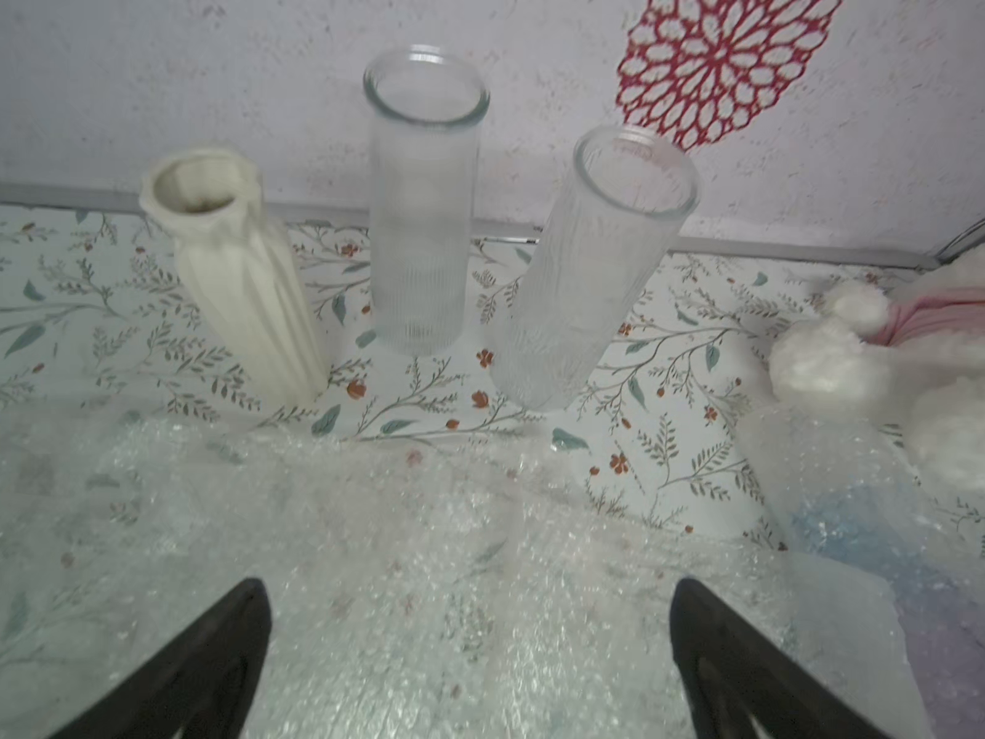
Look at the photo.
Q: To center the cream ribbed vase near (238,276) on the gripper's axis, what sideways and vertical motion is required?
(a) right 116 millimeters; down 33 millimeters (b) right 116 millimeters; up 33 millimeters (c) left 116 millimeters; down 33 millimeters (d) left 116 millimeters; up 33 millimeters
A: (d)
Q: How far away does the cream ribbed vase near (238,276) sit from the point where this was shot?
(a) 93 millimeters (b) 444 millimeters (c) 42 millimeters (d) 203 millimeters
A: (d)
